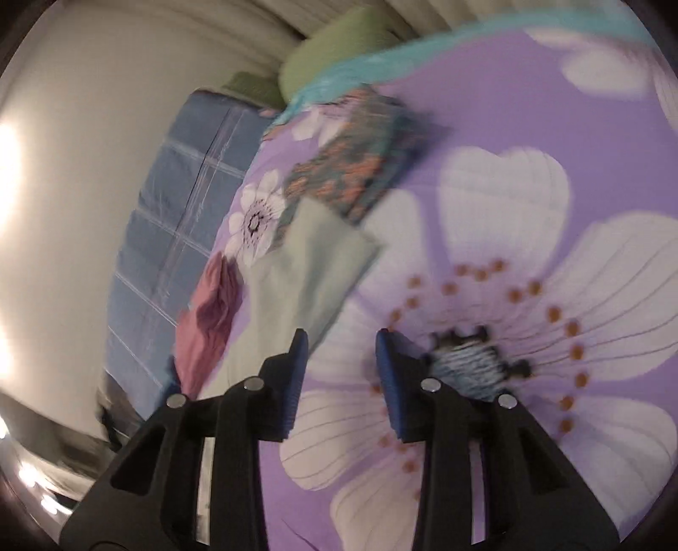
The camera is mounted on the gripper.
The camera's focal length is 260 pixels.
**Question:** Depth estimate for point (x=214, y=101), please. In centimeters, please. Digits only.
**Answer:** 80.7

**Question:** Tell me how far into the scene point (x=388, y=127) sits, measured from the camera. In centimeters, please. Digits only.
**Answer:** 15.9

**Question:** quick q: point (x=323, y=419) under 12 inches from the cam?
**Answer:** yes

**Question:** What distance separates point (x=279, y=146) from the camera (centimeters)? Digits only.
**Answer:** 53.1

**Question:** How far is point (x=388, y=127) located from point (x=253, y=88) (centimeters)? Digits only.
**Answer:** 105.0

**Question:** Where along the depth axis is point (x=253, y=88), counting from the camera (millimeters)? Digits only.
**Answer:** 863

